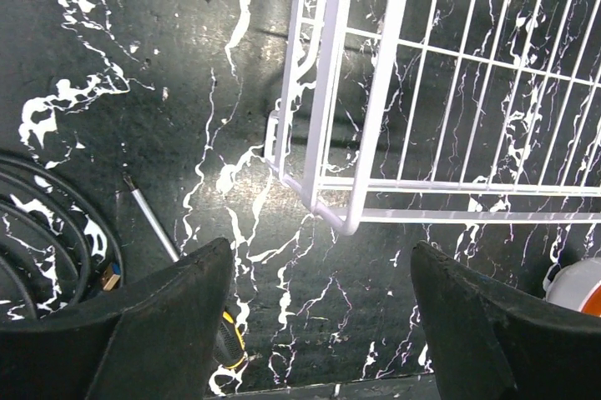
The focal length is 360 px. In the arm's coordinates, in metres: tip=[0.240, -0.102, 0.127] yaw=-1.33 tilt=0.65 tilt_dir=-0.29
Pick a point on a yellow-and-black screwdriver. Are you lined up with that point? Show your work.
Yellow-and-black screwdriver: at (227, 341)
Spot straight below the gripper: (262, 179)
Offset right in the image ≈ -0.036 m
Offset up in the image ≈ -0.111 m
Image right, in the arm's axes = (cos(yaw), sin(yaw)) = (cos(-1.33), sin(-1.33)) = (0.238, -0.971)
Image up, in the arm's axes = (-sin(yaw), cos(yaw)) = (0.971, 0.238)
Move = offset right · image right + offset up · image up = -0.036 · (0.238, -0.971) + (-0.111) · (0.971, 0.238) = (-0.116, 0.009) m
New position = tip + move = (0.240, -0.102) + (-0.116, 0.009) = (0.124, -0.093) m
Length of the move = √((-0.116)² + 0.009²) = 0.116 m
Lined up (within 0.02 m)? 0.116 ≥ 0.02, so no
